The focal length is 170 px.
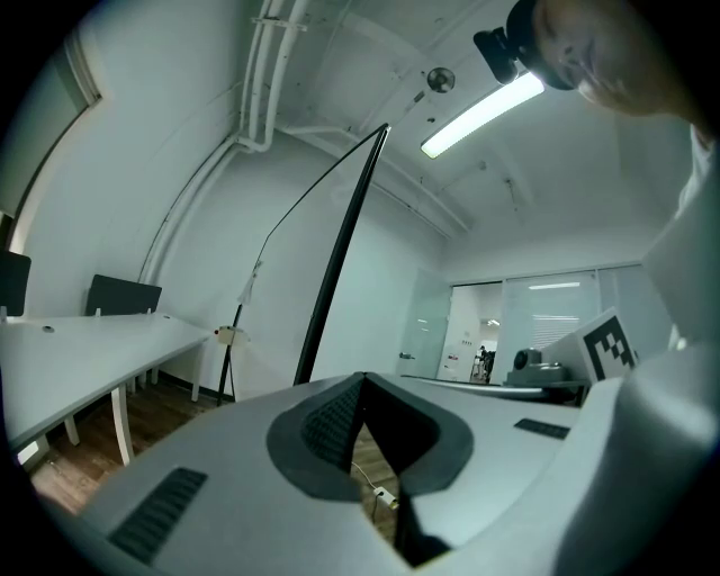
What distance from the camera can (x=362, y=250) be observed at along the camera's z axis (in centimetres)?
227.2

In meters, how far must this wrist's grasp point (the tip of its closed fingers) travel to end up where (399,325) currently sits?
2.49

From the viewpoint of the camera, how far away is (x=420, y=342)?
95.58 inches

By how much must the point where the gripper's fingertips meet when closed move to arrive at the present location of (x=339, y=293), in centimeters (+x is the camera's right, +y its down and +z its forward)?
(-28.0, 1.1, 197.0)

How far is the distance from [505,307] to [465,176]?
6.567 feet

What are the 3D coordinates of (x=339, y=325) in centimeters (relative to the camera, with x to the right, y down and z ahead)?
(-27.1, 46.7, 205.0)

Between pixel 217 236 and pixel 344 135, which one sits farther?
pixel 344 135

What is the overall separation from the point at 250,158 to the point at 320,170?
927mm

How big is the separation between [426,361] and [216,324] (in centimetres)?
283.4

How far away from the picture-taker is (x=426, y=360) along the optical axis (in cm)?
244.7

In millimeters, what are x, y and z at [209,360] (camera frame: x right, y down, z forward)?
(-1573, 758, 1338)

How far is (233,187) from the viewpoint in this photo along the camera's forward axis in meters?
1.51

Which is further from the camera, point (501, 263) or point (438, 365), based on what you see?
point (438, 365)

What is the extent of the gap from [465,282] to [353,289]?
188.6 centimetres

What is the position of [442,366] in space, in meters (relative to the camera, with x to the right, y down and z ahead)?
(1.428, 1.377, 2.658)

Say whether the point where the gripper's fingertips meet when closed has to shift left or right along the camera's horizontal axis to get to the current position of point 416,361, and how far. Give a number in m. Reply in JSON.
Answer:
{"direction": "right", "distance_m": 0.824}

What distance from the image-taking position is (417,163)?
6.834ft

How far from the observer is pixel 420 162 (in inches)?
80.86

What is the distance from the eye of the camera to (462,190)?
225.4 centimetres

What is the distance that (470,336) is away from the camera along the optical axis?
2.52 m

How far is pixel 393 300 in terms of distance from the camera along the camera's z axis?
2440 millimetres

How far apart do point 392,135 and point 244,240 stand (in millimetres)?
2242

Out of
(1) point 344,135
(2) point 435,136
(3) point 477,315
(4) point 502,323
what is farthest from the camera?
(3) point 477,315

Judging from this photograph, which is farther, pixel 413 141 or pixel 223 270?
pixel 413 141

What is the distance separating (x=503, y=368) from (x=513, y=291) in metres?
1.08

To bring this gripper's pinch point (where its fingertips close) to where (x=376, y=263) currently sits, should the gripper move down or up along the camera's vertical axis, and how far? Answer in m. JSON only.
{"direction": "up", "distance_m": 0.391}

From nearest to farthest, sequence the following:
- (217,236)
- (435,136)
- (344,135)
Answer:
1. (435,136)
2. (217,236)
3. (344,135)
